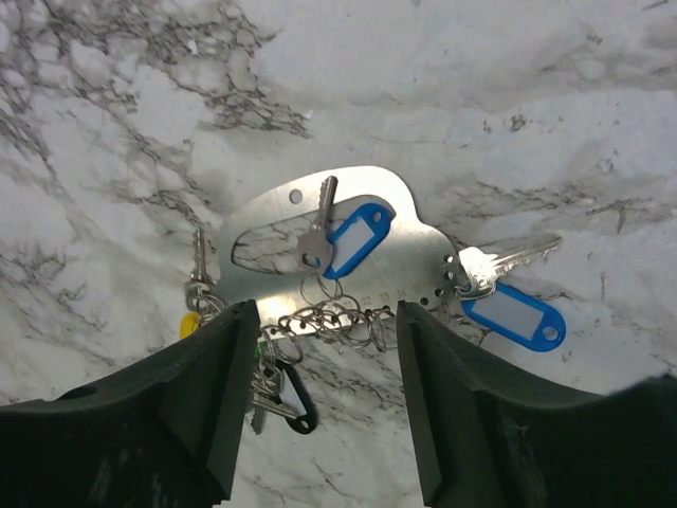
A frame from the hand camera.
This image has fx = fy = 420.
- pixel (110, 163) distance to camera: 10.8in
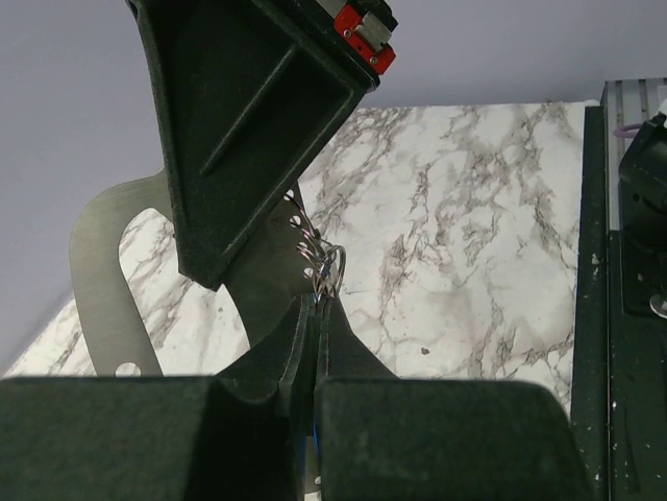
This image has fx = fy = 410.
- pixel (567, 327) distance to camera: 16.3in
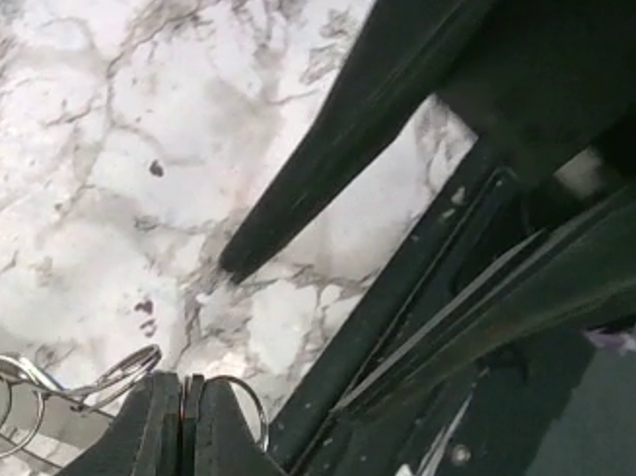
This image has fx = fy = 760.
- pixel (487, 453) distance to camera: 18.7in
